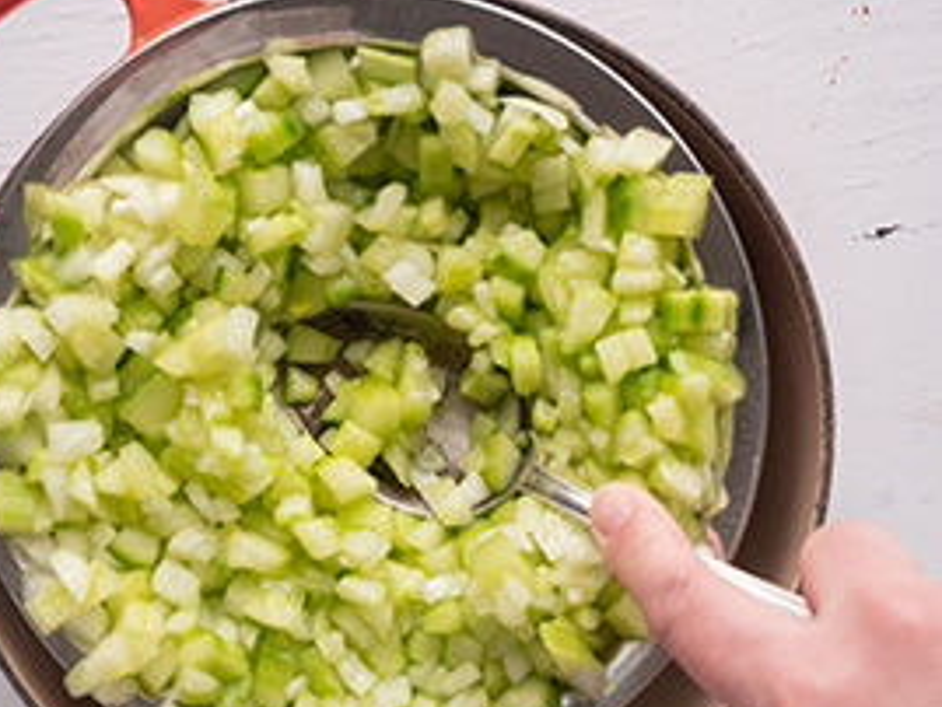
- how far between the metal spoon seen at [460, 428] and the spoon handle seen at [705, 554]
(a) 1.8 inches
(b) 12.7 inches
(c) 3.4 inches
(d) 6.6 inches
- c
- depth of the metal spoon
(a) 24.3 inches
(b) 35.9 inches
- a
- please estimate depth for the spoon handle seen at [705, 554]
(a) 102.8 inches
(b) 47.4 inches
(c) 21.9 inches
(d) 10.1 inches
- c
